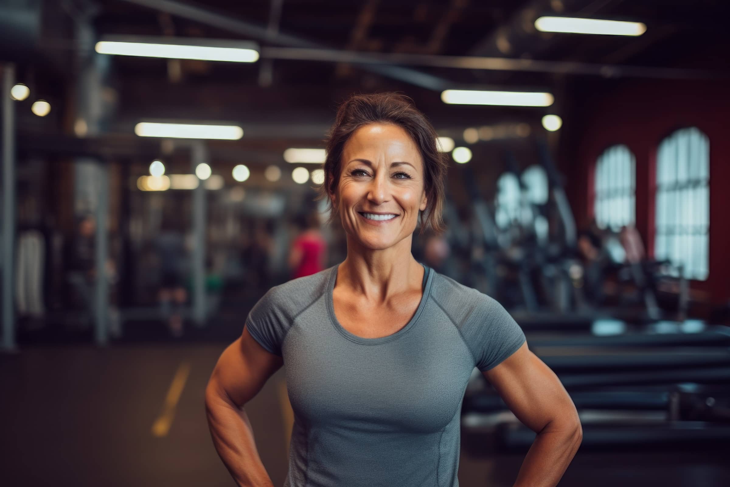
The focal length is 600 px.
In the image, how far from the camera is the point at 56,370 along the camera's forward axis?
5.40 m

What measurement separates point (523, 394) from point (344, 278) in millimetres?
422

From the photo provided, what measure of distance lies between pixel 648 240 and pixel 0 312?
9.50 meters

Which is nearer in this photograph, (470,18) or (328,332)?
(328,332)

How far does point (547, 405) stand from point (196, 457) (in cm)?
277

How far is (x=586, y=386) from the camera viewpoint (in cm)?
360

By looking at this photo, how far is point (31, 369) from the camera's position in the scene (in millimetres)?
5410

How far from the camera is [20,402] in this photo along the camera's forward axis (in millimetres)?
4410

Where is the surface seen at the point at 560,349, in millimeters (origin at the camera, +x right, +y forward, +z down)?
(1187, 3633, 647)

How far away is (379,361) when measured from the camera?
1.07 m

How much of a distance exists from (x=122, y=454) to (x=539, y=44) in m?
6.28

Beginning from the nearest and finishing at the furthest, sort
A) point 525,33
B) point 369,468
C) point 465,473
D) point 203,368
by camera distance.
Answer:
point 369,468 → point 465,473 → point 203,368 → point 525,33

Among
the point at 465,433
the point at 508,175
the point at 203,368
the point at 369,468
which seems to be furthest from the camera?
the point at 508,175

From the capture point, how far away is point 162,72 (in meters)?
12.0

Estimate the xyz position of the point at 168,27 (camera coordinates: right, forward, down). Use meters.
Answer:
(-3.12, 9.51, -3.44)

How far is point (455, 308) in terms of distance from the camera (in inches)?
44.4

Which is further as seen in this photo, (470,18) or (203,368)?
(470,18)

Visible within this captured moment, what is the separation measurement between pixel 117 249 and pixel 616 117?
8.82 m

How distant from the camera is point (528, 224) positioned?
8.04 m

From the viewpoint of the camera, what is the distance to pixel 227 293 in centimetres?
1237

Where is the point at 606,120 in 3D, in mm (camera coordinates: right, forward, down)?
(4544, 11211, -2316)

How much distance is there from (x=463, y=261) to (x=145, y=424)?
6.59m
